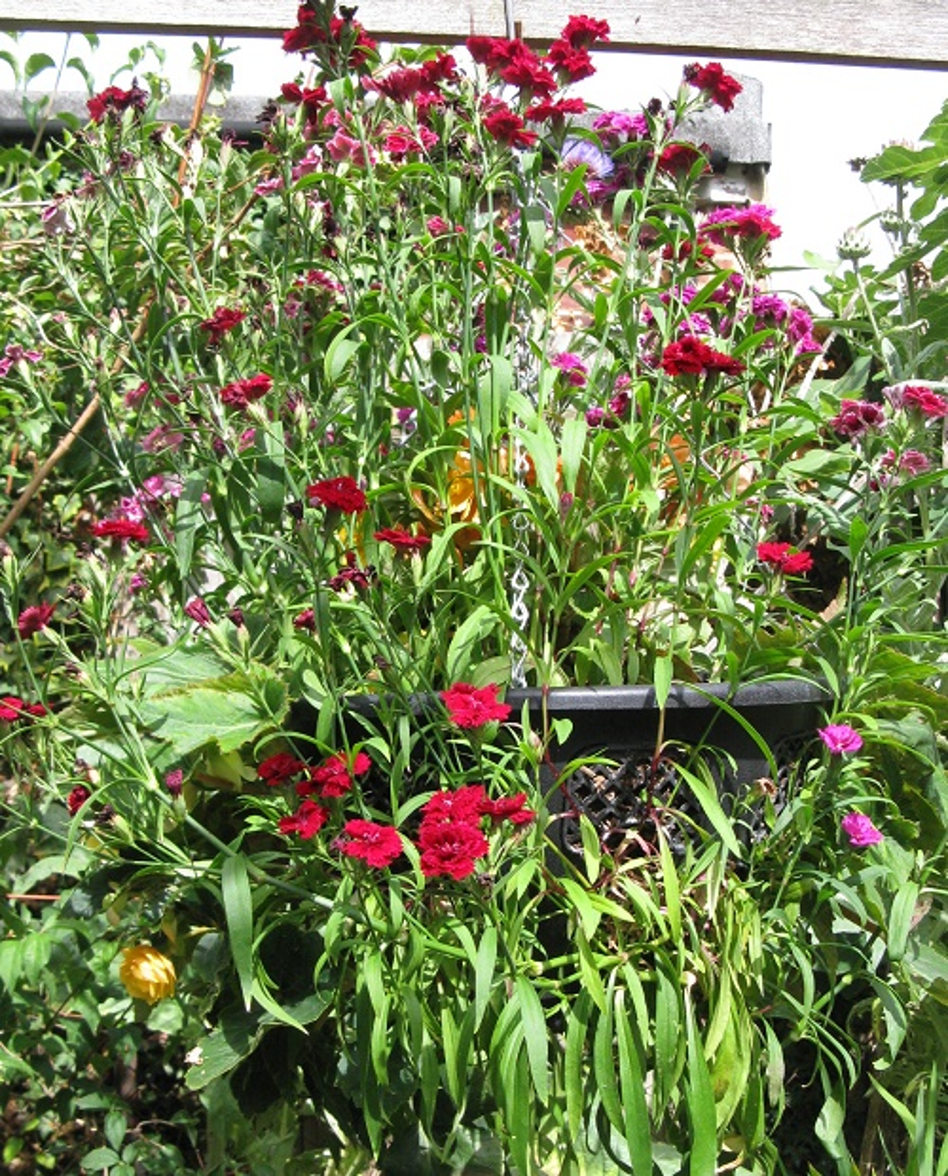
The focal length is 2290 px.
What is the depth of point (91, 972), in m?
1.594
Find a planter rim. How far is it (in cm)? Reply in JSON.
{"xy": [638, 697], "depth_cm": 125.9}
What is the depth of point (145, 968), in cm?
138.0
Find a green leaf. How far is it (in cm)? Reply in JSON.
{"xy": [634, 1091], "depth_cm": 117.0}
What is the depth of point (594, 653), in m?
1.309
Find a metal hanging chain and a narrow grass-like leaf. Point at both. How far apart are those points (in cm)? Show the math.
Metal hanging chain: at (520, 467), depth ≈ 141.8 cm
Narrow grass-like leaf: at (607, 1068), depth ≈ 117.7 cm
Difference in the image plane ≈ 32.5 cm
Depth difference = 141.8 - 117.7 = 24.1 cm
Straight-line distance = sqrt(difference in the image plane^2 + depth difference^2) = sqrt(32.5^2 + 24.1^2) = 40.5 cm
